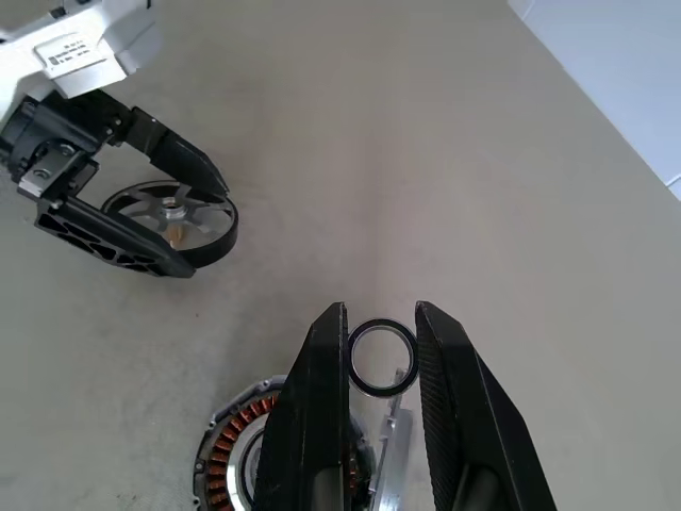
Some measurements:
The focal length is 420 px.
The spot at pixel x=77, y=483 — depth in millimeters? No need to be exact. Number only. 203
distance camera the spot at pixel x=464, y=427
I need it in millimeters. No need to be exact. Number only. 66
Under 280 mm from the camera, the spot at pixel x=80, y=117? yes
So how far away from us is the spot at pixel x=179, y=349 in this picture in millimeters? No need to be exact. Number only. 252
